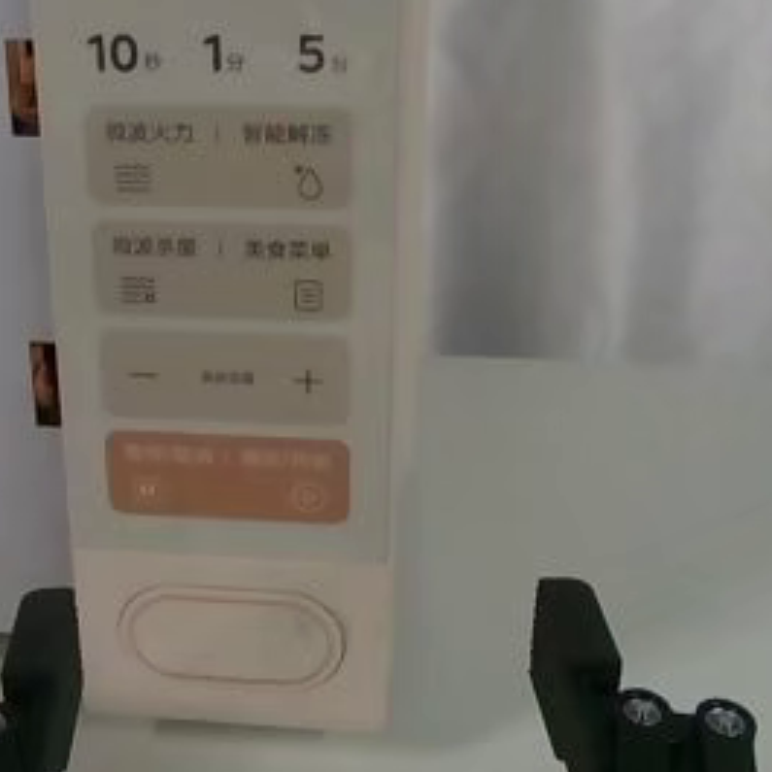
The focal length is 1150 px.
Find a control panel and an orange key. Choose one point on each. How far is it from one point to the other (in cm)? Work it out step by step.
Control panel: pixel (217, 234), depth ≈ 26.0 cm
Orange key: pixel (228, 476), depth ≈ 28.0 cm
Gap across the image ≈ 5.9 cm
Depth gap = 28.0 − 26.0 = 2.0 cm
Total distance = √(gap across the image² + depth gap²) = √(5.9² + 2.0²) = 6.2 cm
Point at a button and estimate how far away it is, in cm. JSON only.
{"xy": [228, 633], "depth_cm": 29.5}
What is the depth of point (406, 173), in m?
0.259
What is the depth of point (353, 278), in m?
0.260
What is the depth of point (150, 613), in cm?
29.6
